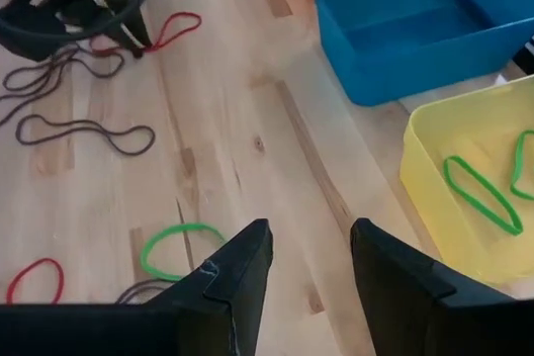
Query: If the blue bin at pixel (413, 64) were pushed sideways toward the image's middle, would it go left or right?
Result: Left.
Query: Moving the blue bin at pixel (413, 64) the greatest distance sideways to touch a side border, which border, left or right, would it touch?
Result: Left.
